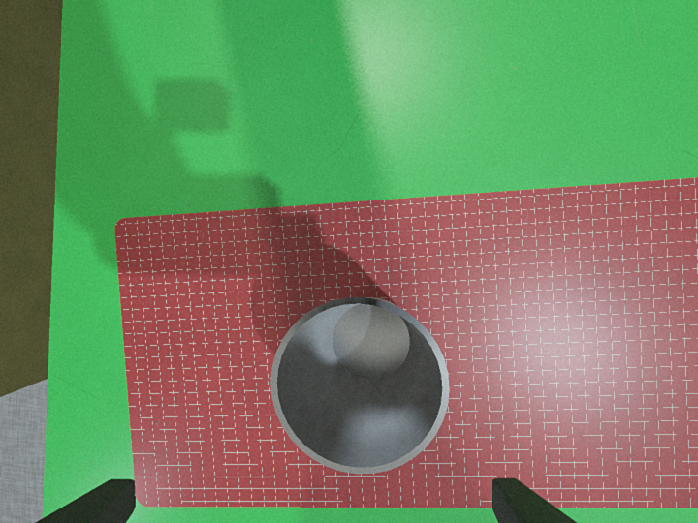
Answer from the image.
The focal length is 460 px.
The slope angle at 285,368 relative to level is 83 degrees.
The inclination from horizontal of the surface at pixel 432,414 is 82 degrees.
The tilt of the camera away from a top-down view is 7 degrees.
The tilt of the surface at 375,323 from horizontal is 0 degrees.
